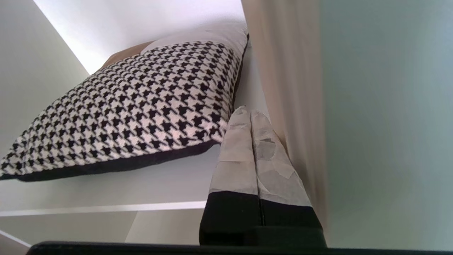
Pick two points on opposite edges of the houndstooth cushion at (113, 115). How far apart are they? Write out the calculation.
Real size ≈ 39.2 cm
Opposite edges: (17, 138), (234, 87)
Size in pixels = √((234 - 17)² + (138 - 87)²) = 223 px
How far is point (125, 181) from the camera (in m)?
0.383
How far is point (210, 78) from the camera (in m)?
0.332
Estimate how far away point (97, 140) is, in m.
0.323
